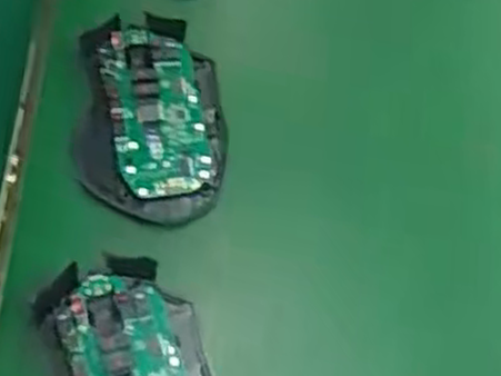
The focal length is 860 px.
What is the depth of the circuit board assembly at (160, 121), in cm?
44.8
